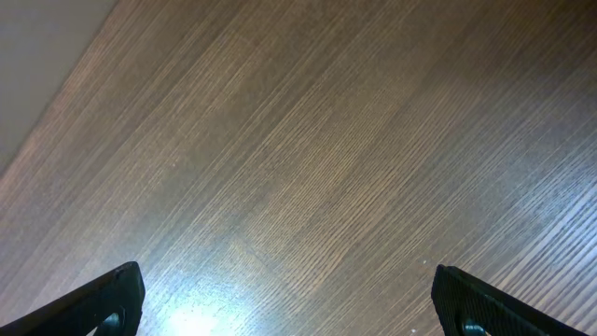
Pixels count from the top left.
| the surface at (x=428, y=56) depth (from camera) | 29.5 cm |
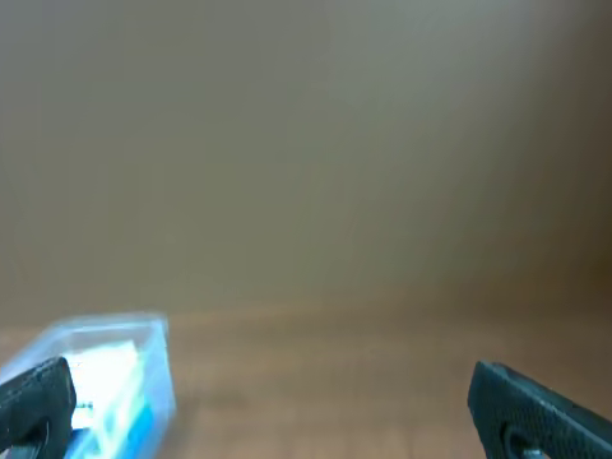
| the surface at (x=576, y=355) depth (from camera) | 44.4 cm |
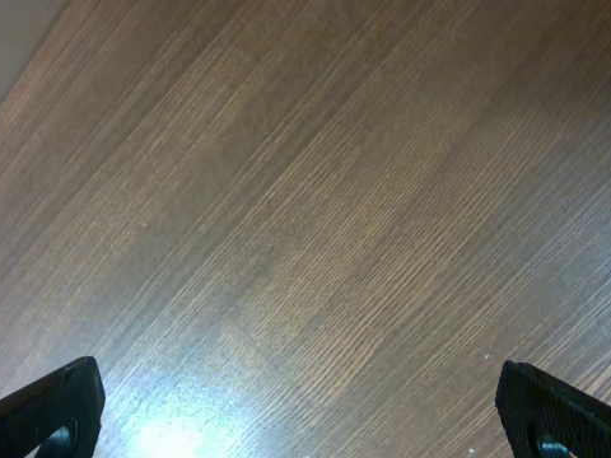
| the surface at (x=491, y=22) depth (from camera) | 29.4 cm |
